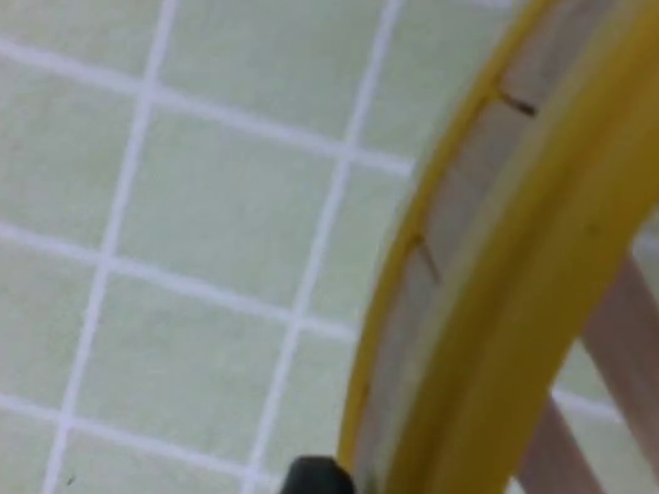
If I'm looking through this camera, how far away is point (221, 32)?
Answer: 0.244 metres
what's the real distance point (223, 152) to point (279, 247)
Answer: 0.024 metres
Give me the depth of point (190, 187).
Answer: 0.253 metres
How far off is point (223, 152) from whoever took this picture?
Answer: 0.250 metres
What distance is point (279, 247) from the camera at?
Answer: 0.253 metres
